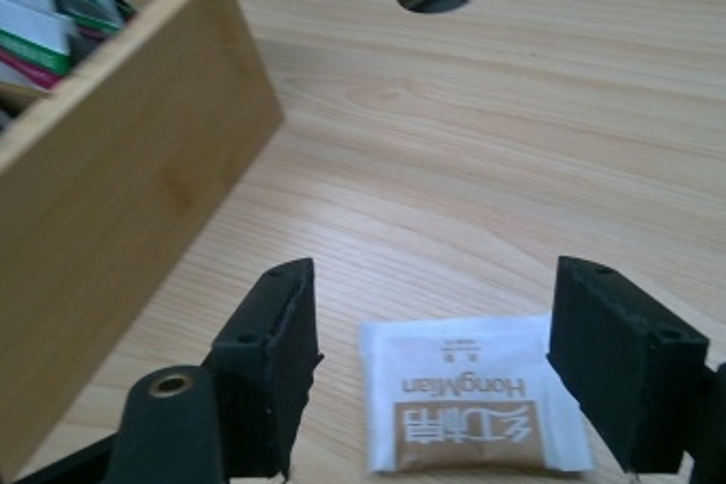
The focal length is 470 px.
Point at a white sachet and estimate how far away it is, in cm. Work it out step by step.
Position in the image: (473, 405)
Edge pixels: (472, 318), (479, 462)
Size in pixels = sqrt((479 - 472)**2 + (462 - 318)**2) = 144 px
Actual size ~ 4.7 cm
Depth = focal length * actual size / size in pixels = 470 * 4.7 / 144 = 15.3 cm
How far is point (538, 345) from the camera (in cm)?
15.8
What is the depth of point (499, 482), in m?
0.138
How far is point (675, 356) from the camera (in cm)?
6.8
